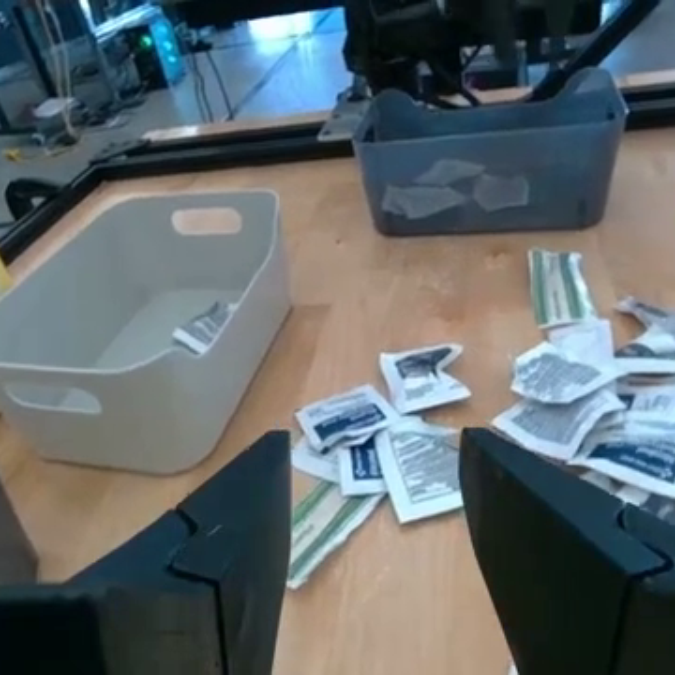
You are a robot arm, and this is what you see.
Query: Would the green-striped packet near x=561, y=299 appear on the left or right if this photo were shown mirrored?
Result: left
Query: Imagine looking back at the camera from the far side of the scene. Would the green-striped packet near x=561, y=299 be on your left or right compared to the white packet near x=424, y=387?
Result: left
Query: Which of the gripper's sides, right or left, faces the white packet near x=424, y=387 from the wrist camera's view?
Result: right
